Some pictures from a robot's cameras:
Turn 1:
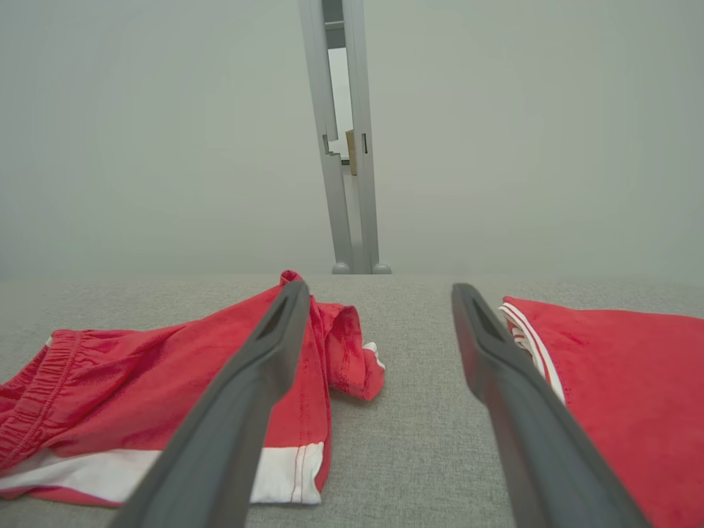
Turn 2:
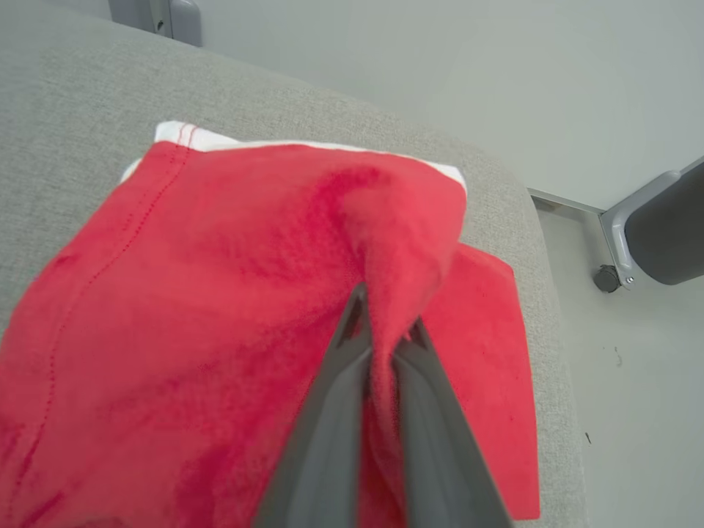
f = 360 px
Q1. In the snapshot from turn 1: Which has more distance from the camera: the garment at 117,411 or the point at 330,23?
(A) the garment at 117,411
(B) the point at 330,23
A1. (B) the point at 330,23

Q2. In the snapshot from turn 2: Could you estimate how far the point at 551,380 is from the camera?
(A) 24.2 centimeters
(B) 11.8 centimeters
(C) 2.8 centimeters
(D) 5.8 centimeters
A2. (A) 24.2 centimeters

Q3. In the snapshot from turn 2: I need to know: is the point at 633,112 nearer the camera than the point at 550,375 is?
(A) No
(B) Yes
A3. (A) No

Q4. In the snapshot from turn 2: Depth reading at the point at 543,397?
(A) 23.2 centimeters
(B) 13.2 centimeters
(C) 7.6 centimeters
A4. (A) 23.2 centimeters

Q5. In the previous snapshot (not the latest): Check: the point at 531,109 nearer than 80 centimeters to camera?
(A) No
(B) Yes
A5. (B) Yes

